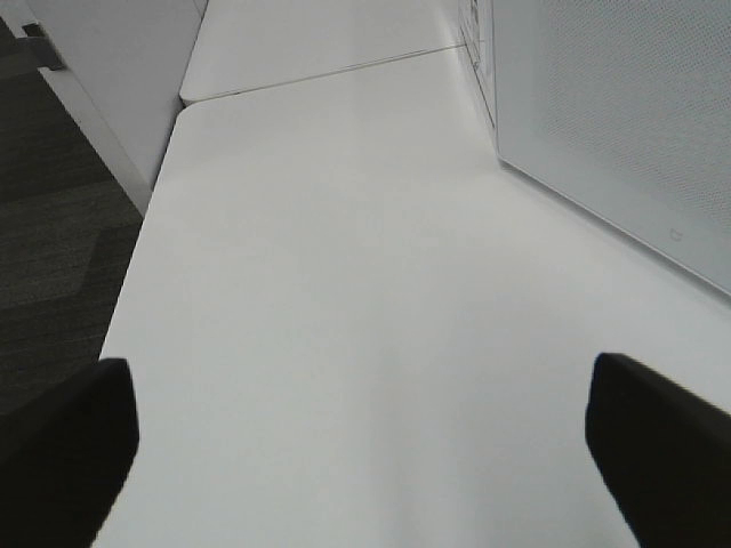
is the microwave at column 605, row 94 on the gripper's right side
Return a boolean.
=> True
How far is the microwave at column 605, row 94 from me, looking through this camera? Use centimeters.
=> 38.0
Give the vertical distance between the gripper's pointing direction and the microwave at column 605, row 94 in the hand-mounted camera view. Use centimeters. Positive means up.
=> +3.4
